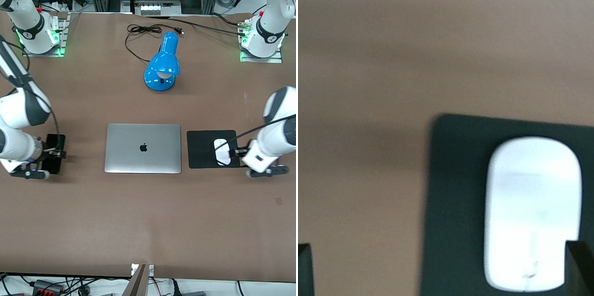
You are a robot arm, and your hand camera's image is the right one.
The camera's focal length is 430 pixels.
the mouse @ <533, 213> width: 6.3 centimetres
